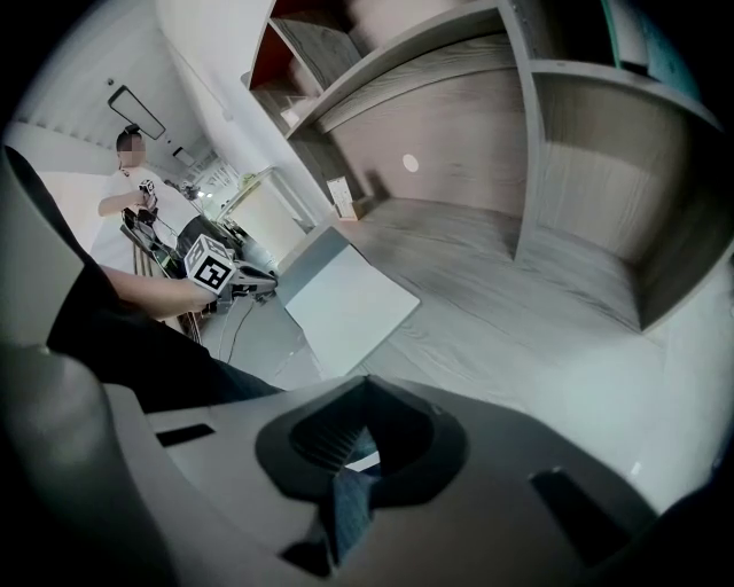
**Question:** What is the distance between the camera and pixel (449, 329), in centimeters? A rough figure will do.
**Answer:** 24 cm from the camera.

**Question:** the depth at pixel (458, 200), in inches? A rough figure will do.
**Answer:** Approximately 15 in.

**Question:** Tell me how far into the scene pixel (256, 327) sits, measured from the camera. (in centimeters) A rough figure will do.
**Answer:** Pixel (256, 327) sits about 140 cm away.

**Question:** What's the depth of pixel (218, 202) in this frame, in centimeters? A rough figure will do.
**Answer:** About 338 cm from the camera.

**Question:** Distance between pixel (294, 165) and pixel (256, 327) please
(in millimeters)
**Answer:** Somewhere around 1337 mm.

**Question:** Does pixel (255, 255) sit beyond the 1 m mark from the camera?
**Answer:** Yes.

